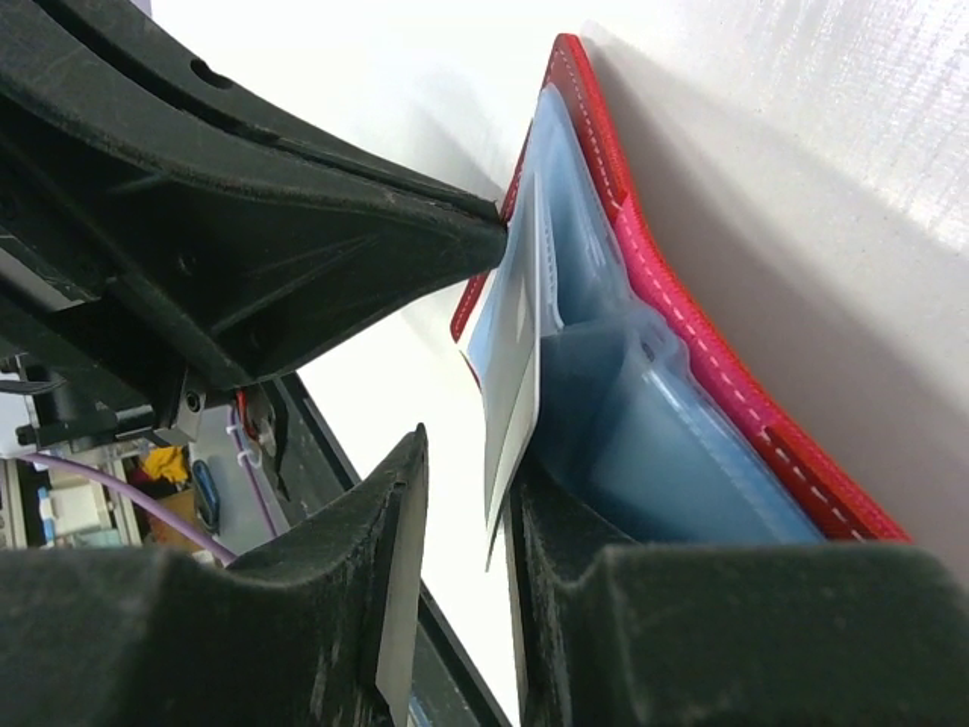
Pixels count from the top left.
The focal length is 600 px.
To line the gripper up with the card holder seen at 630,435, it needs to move 3 cm to the right.
